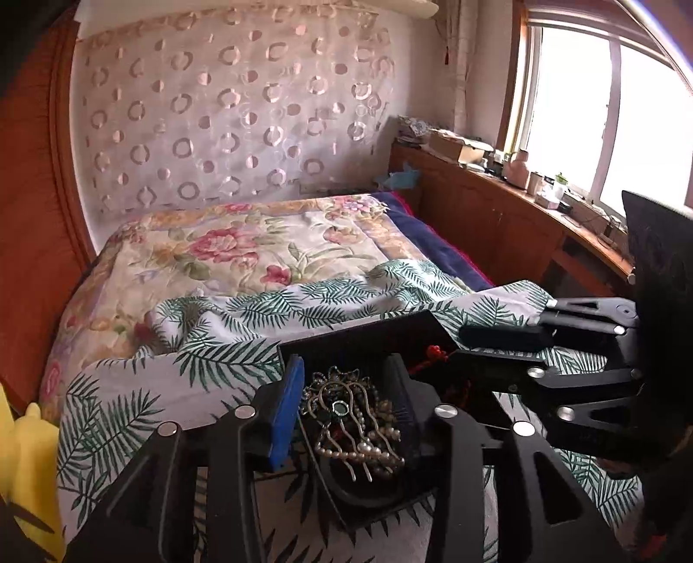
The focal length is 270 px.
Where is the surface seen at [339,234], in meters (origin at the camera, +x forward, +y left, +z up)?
(1.012, 0.025, 0.231)

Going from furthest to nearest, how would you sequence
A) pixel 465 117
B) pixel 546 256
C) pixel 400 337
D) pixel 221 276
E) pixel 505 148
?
pixel 465 117 > pixel 505 148 > pixel 546 256 > pixel 221 276 > pixel 400 337

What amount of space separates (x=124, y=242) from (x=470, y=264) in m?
1.35

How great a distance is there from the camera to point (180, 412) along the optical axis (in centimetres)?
17.4

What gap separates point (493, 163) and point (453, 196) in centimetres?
42.4

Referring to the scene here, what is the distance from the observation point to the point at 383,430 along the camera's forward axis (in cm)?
16.9

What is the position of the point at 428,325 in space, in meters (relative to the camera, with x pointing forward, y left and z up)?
(0.211, -0.068, -0.025)

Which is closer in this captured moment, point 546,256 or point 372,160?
point 546,256

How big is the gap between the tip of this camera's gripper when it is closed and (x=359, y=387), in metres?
0.08

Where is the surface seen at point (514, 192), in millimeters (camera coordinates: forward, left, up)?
(1124, -887, 537)

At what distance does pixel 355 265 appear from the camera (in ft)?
2.81

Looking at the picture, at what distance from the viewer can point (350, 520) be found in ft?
0.42

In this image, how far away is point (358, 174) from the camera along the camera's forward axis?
1950 millimetres

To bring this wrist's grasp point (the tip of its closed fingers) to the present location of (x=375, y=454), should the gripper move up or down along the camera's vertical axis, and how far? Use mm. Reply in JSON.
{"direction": "down", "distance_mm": 67}

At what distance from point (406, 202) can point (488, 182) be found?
61.3cm

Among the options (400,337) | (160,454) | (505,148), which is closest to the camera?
(160,454)

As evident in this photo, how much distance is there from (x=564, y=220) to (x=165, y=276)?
168.1cm

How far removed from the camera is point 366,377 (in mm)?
210

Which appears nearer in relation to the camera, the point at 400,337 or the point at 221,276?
the point at 400,337

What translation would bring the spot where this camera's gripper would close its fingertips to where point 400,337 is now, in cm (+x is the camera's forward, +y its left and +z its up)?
(8.1, -4.4, 0.0)

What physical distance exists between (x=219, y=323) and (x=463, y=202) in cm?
148.1

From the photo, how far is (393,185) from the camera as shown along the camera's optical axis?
163.7 centimetres

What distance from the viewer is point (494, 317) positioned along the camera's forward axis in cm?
29.9

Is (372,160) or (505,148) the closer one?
(505,148)

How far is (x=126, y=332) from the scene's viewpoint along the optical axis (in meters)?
0.49

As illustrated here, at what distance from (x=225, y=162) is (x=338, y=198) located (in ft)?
2.98

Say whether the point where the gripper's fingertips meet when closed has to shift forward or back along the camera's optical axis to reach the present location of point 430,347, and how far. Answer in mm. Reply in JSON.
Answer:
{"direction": "forward", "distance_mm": 27}
